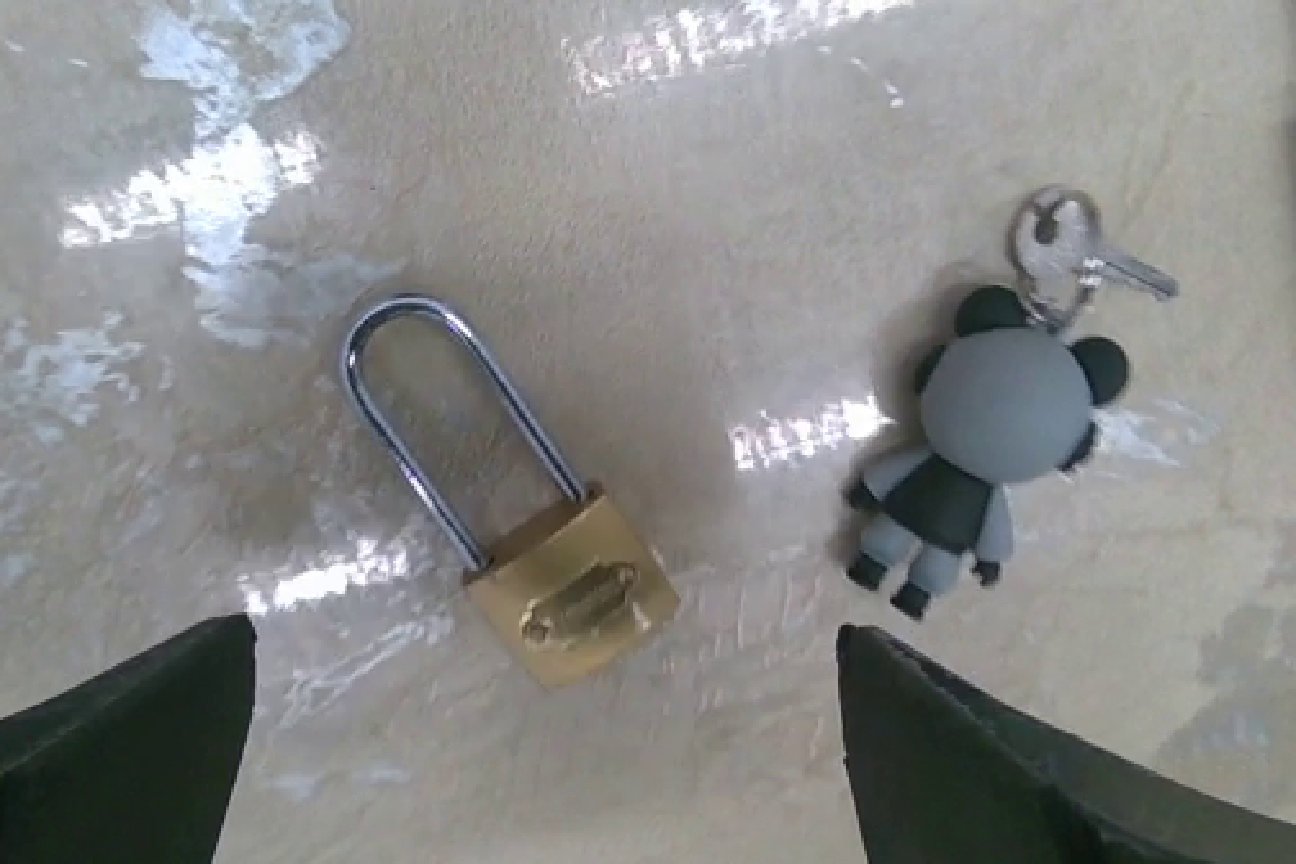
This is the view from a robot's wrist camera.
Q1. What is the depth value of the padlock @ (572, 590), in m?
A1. 0.175 m

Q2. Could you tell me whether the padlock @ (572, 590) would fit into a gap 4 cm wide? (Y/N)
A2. Y

